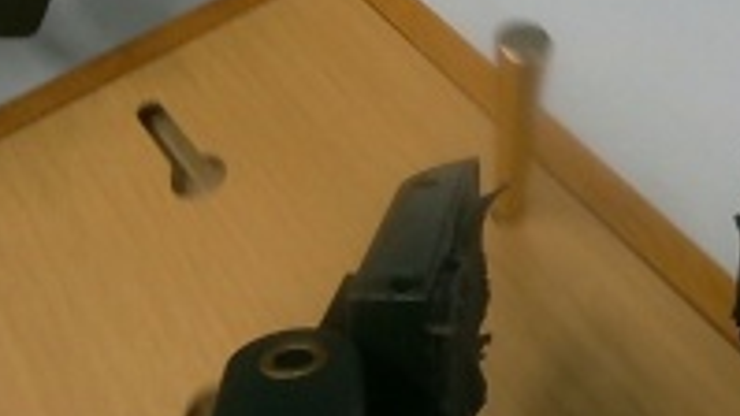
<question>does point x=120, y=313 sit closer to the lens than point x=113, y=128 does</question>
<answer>Yes.</answer>
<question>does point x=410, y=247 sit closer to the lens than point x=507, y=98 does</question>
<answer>Yes.</answer>
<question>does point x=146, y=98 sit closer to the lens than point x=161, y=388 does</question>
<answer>No.</answer>
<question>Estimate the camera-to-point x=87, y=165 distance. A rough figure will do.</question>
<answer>17 cm.</answer>
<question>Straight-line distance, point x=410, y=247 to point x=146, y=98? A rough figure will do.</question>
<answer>12 cm.</answer>
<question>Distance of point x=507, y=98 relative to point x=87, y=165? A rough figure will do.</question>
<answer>9 cm.</answer>
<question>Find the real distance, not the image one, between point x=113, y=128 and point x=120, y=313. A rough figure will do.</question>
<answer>4 cm.</answer>
